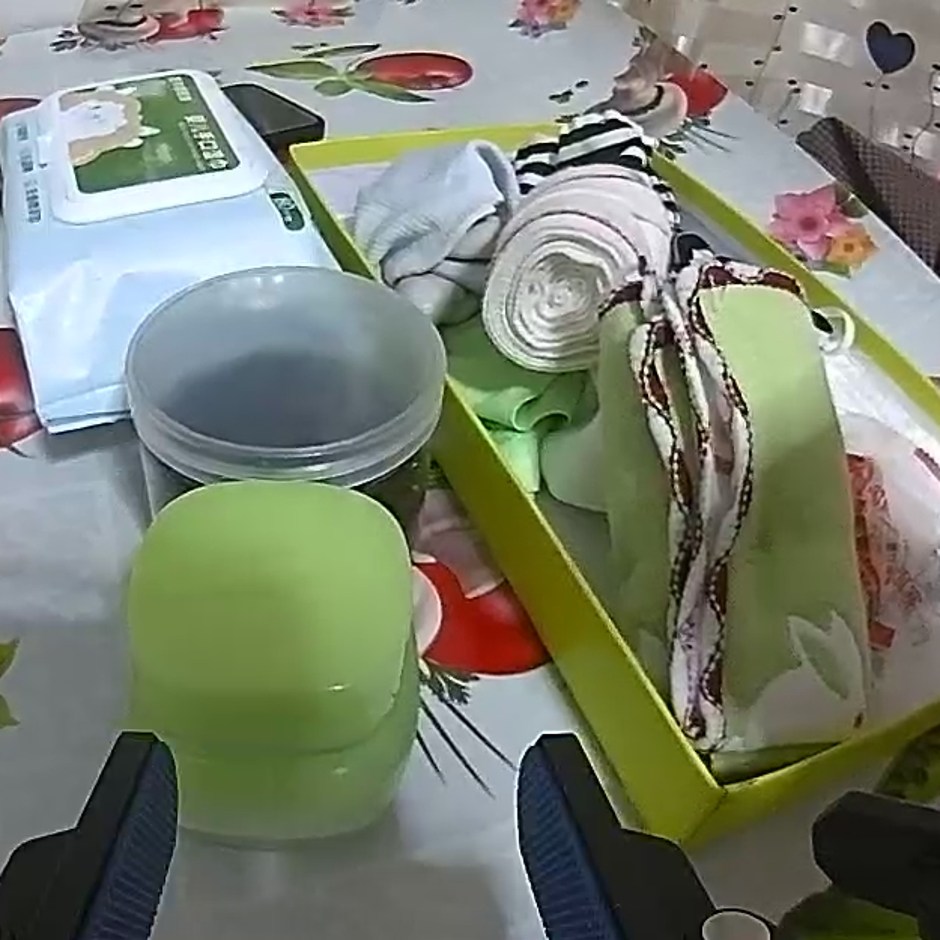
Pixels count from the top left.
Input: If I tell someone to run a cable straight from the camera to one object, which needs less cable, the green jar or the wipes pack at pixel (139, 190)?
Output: the green jar
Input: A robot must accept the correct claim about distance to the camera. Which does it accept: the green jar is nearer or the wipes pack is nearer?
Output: the green jar is nearer
